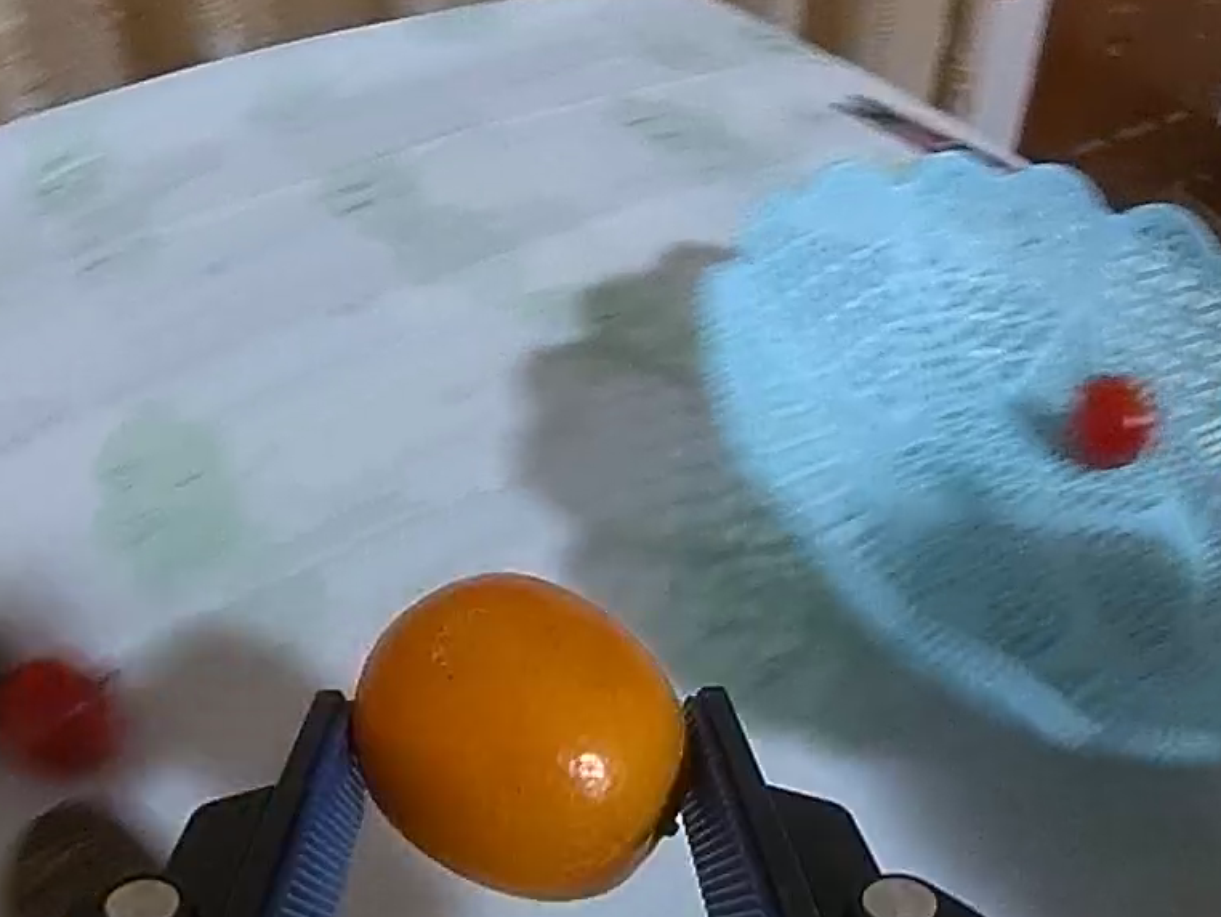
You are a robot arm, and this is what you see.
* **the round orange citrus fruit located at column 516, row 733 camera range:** 10.2 cm
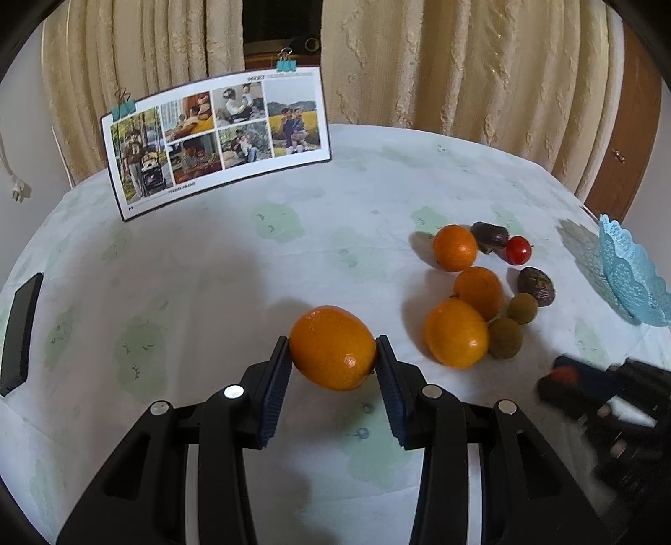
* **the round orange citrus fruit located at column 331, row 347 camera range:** 10.2 cm
